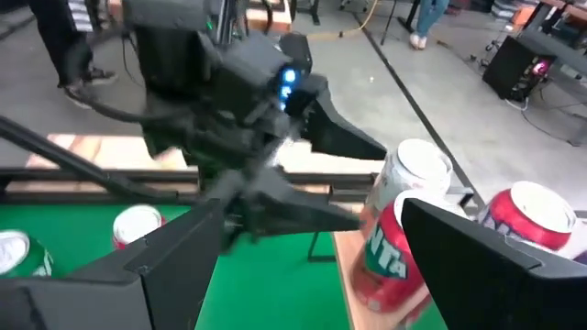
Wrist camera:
**Question:** Based on this wrist cam shot, is the red strawberry soda can @ (139,219) left of where the TCP is now? (yes/no)
**Answer:** yes

**Question:** Required end-effector translation to the red cola can @ (528,214)? Roughly is fine.
**Answer:** right 195 millimetres, down 77 millimetres, forward 128 millimetres

**Question:** How do I get my jaws over to the green can @ (25,258)? Need all three directions. Roughly is fine.
**Answer:** left 298 millimetres, down 154 millimetres, forward 165 millimetres

**Question:** I'd like to know the vertical offset, gripper frame, from my fingers' line to the red strawberry soda can @ (139,219). Roughly is fine.
**Answer:** down 140 millimetres

